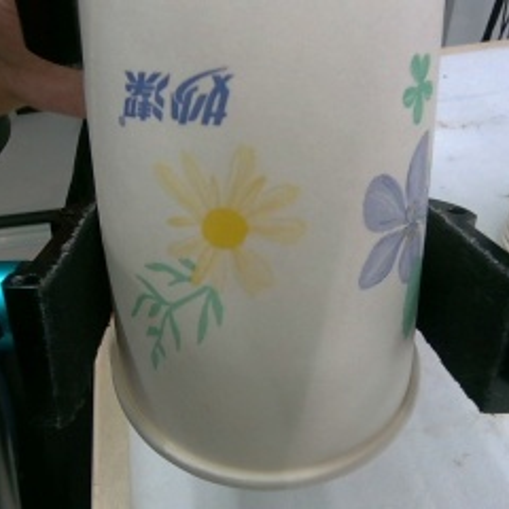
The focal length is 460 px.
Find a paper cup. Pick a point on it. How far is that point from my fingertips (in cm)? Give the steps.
Where the fingertips would meet: pixel (256, 280), depth: about 11.2 cm
Paper cup: pixel (259, 100), depth: about 6.8 cm
Ahead = object depth - fingertip depth = 6.8 - 11.2 = -4.4 cm
Right of the fingertips: about -0.3 cm
Down from the fingertips: about -2.9 cm
Total distance = sqrt(ahead^2 + right^2 + down^2) = sqrt((-4.4)^2 + (-0.3)^2 + (-2.9)^2) = 5.3 cm
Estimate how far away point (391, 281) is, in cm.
8.4
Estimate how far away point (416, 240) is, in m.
0.087
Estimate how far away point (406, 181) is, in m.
0.079
